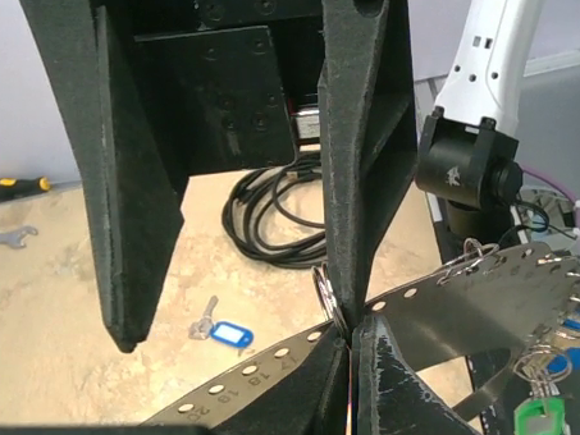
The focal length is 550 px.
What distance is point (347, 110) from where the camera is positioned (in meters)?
0.132

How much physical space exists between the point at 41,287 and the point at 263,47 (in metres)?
0.624

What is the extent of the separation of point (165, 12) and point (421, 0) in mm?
593

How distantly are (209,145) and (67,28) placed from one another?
5.8cm

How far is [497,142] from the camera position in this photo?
1.401 feet

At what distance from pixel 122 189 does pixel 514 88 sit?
38.1 centimetres

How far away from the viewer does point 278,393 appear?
9.8 cm

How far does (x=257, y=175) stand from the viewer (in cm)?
71.4

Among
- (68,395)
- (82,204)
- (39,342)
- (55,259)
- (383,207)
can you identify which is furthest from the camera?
(82,204)

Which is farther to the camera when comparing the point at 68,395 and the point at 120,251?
the point at 68,395

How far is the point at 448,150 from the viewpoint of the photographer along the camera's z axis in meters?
0.444

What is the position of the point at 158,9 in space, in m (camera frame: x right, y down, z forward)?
(-0.036, -0.059, 0.167)

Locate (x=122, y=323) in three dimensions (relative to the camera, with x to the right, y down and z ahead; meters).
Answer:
(-0.039, 0.025, 0.137)

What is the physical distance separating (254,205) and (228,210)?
0.031 m

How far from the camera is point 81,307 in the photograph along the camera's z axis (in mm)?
662

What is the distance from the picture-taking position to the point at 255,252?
62.1cm

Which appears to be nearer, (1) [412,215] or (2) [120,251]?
(2) [120,251]

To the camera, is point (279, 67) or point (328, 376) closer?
point (328, 376)

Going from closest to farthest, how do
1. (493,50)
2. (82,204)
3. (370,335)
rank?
(370,335) < (493,50) < (82,204)

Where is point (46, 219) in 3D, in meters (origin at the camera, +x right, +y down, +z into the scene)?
(-0.319, 0.004, 0.802)

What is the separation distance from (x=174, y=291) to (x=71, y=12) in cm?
51.3

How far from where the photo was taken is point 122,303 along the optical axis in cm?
13.8

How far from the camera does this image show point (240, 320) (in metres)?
0.578
